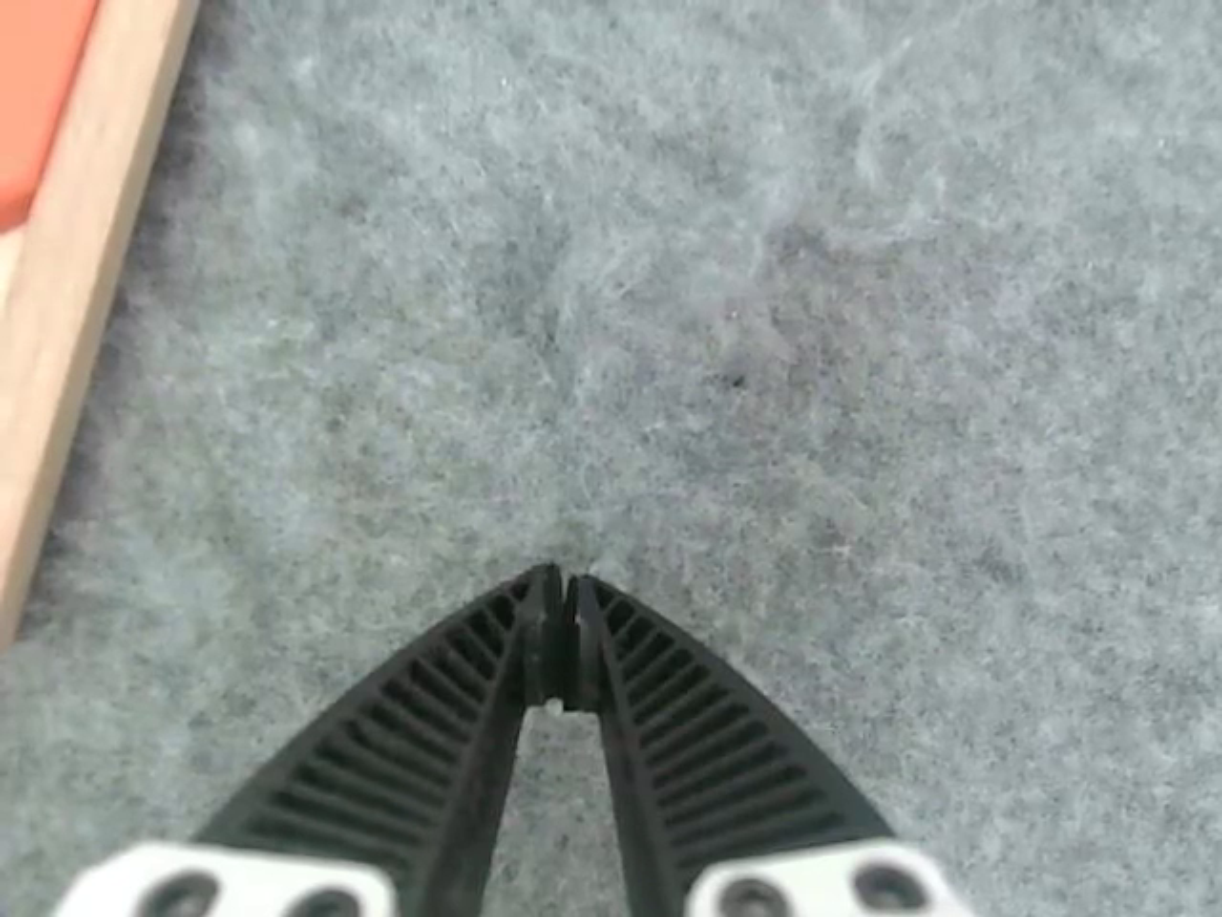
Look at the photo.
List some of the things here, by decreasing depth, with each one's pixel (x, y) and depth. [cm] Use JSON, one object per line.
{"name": "orange plastic piece", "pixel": [42, 42], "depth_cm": 12.0}
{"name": "wooden tray", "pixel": [60, 266], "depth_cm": 11.8}

